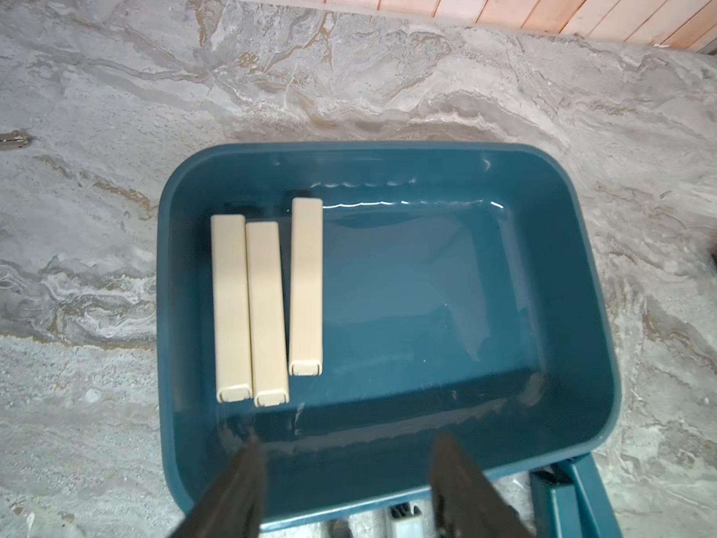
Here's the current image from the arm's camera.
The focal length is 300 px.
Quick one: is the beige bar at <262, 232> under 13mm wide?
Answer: No
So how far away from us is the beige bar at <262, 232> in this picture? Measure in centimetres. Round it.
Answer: About 25cm
